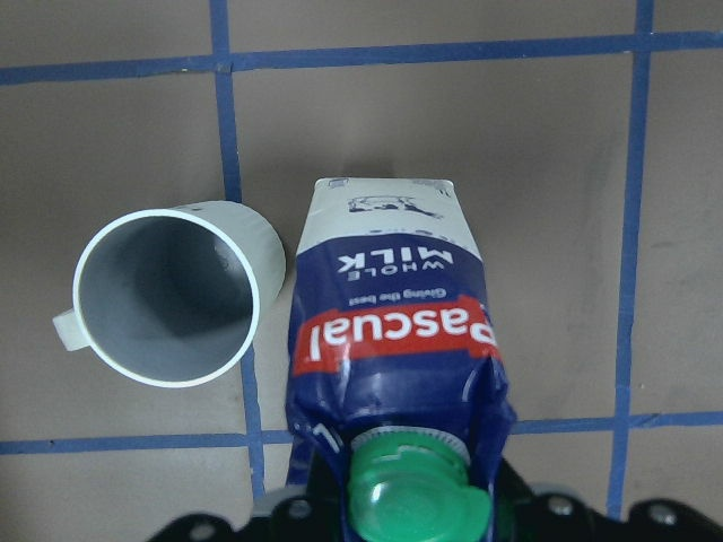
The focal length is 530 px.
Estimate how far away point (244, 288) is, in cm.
33.4
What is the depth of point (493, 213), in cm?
32.2
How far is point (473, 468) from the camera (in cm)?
12.9
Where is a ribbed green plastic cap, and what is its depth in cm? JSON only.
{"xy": [412, 494], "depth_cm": 11.9}
